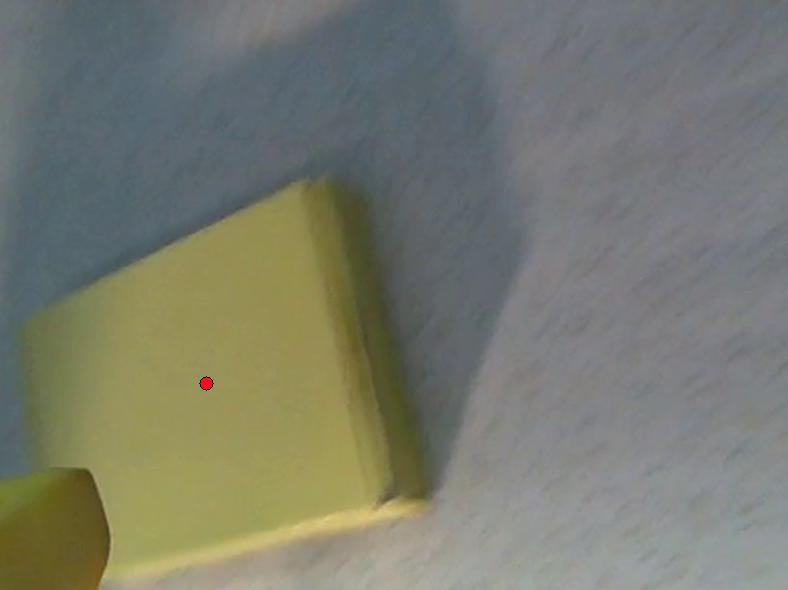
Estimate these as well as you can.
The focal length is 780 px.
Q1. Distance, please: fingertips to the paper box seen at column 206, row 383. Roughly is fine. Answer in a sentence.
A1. The paper box seen at column 206, row 383 is 27 centimeters away.

